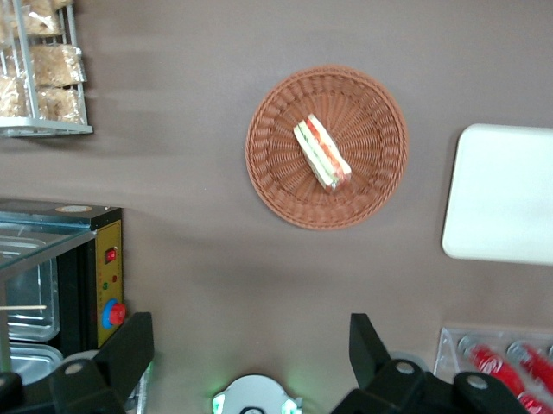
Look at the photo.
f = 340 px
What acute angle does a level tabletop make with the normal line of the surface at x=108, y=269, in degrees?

approximately 1°

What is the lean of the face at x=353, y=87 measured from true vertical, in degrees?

approximately 41°

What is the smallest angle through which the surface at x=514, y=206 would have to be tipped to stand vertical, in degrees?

approximately 90°

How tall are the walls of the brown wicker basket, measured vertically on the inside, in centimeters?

approximately 4.2 centimetres

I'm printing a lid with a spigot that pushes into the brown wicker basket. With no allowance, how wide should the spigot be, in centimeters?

approximately 27.6 centimetres

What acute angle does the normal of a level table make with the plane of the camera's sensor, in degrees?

approximately 80°

